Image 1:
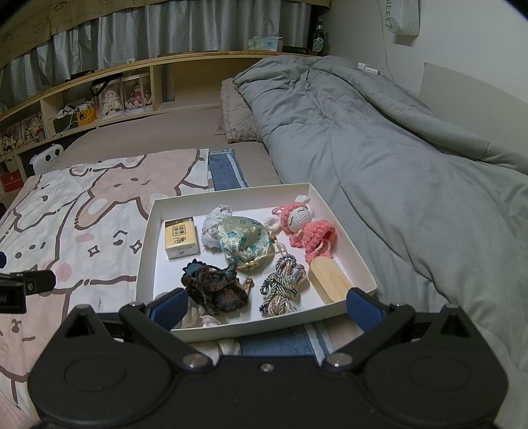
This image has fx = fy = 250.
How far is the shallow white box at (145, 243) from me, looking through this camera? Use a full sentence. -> The shallow white box at (145, 243) has a depth from the camera of 14.2 inches.
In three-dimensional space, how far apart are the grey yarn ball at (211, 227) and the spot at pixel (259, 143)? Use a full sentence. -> The spot at pixel (259, 143) lies at a distance from the grey yarn ball at (211, 227) of about 22.2 inches.
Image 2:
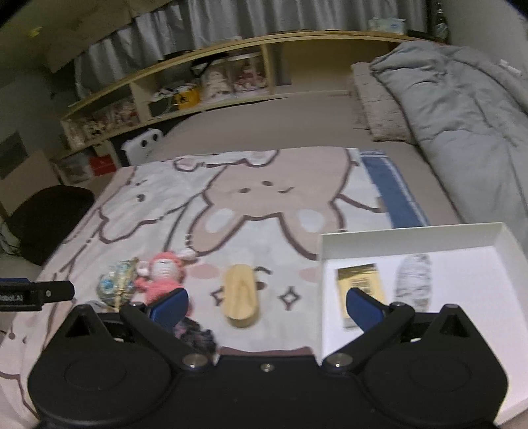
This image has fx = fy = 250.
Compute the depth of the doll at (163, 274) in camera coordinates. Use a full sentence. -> The distance from the camera to the doll at (163, 274) is 12.8 inches.
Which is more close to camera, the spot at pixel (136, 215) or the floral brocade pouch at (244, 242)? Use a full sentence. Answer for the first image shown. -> Of the spot at pixel (136, 215) and the floral brocade pouch at (244, 242), the shallower in depth is the floral brocade pouch at (244, 242).
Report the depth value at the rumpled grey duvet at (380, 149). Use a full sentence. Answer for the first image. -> The distance from the camera to the rumpled grey duvet at (380, 149) is 18.0 inches.
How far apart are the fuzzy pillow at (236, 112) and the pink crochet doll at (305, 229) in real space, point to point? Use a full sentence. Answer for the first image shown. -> The estimated distance from the pink crochet doll at (305, 229) to the fuzzy pillow at (236, 112) is 26.2 inches.
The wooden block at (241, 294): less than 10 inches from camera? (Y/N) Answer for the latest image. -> N
